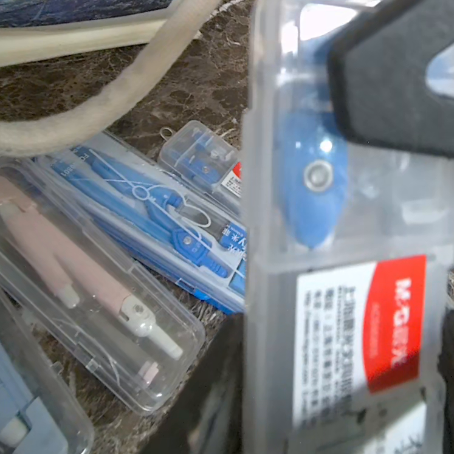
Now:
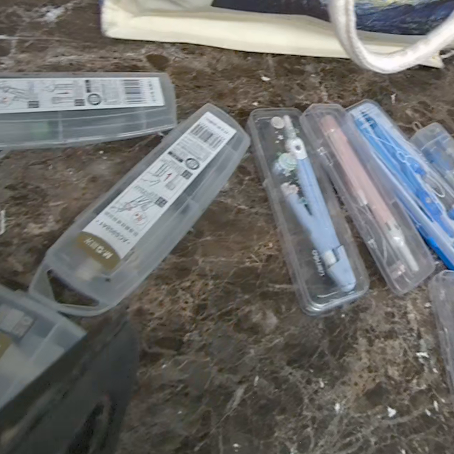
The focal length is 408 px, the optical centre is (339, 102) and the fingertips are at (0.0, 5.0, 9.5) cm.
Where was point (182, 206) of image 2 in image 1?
out of view
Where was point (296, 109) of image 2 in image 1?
out of view
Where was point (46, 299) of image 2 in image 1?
out of view
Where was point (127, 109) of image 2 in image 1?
out of view
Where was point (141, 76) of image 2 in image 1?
out of view
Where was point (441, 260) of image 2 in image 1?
[217, 311]
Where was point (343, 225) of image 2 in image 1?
[38, 358]
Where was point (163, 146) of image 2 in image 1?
out of view
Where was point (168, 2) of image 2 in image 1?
out of view
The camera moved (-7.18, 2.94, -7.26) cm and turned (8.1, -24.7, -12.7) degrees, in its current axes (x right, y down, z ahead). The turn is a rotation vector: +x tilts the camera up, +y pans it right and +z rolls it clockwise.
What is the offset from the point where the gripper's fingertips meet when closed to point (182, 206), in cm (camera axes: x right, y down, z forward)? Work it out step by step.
In image 1: out of view, so can't triangulate
Estimated depth ≈ 23.2 cm
Right of the camera ≈ -9.0 cm
Down from the camera ≈ 5.5 cm
From the fingertips = (right, down, depth) - fingertips = (-9.0, 5.5, 23.2) - (0.0, 5.0, 9.5) = (-9.0, 0.5, 13.7) cm
Is that point where the fingertips would close? no
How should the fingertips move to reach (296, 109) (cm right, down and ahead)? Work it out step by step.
In image 1: out of view, so can't triangulate
Estimated depth ≈ 32.1 cm
Right of the camera = (x - centre x) * depth / focal length = (296 - 339) * 32.1 / 408 = -3.4 cm
Down from the camera = (y - centre y) * depth / focal length = (109 - 102) * 32.1 / 408 = 0.6 cm
From the fingertips = (right, down, depth) - fingertips = (-3.4, 0.6, 32.1) - (0.0, 5.0, 9.5) = (-3.4, -4.4, 22.6) cm
Is that point where the fingertips would close? no
